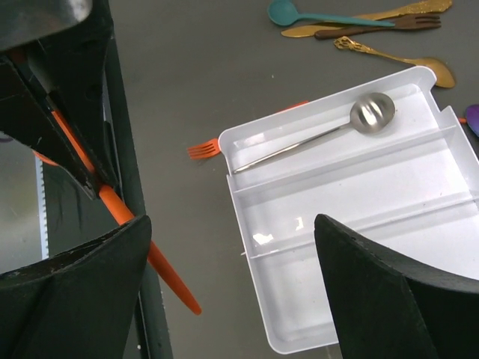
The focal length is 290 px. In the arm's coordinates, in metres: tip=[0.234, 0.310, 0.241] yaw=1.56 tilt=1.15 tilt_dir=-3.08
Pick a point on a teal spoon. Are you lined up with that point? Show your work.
Teal spoon: pixel (283, 14)
Spot straight below the gripper: (265, 246)
Error right in the picture ≈ 0.036 m
Error up in the picture ≈ 0.335 m
Picture right, in the arm's axes = (cos(yaw), sin(yaw)) = (cos(1.56), sin(1.56)) = (0.011, 1.000)
Picture up, in the arm's axes = (-sin(yaw), cos(yaw)) = (-1.000, 0.011)
Move = error right × picture right + error up × picture up = 0.036 × (0.011, 1.000) + 0.335 × (-1.000, 0.011) = (-0.335, 0.040) m
Goal = tip + move = (0.234, 0.310) + (-0.335, 0.040) = (-0.101, 0.350) m
Length of the move = √((-0.335)² + 0.040²) = 0.337 m
Lined up (within 0.02 m)? 0.337 ≥ 0.02, so no
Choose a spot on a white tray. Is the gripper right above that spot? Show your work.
White tray: pixel (401, 185)
Spot straight below the gripper: (265, 246)
Error right in the picture ≈ 0.165 m
Error up in the picture ≈ 0.070 m
Picture right, in the arm's axes = (cos(yaw), sin(yaw)) = (cos(1.56), sin(1.56)) = (0.011, 1.000)
Picture up, in the arm's axes = (-sin(yaw), cos(yaw)) = (-1.000, 0.011)
Move = error right × picture right + error up × picture up = 0.165 × (0.011, 1.000) + 0.070 × (-1.000, 0.011) = (-0.068, 0.166) m
Goal = tip + move = (0.234, 0.310) + (-0.068, 0.166) = (0.166, 0.476) m
Length of the move = √((-0.068)² + 0.166²) = 0.179 m
Lined up (within 0.02 m)? 0.179 ≥ 0.02, so no
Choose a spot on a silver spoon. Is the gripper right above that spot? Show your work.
Silver spoon: pixel (373, 111)
Spot straight below the gripper: (265, 246)
Error right in the picture ≈ 0.136 m
Error up in the picture ≈ 0.155 m
Picture right, in the arm's axes = (cos(yaw), sin(yaw)) = (cos(1.56), sin(1.56)) = (0.011, 1.000)
Picture up, in the arm's axes = (-sin(yaw), cos(yaw)) = (-1.000, 0.011)
Move = error right × picture right + error up × picture up = 0.136 × (0.011, 1.000) + 0.155 × (-1.000, 0.011) = (-0.154, 0.138) m
Goal = tip + move = (0.234, 0.310) + (-0.154, 0.138) = (0.080, 0.448) m
Length of the move = √((-0.154)² + 0.138²) = 0.207 m
Lined up (within 0.02 m)? 0.207 ≥ 0.02, so no
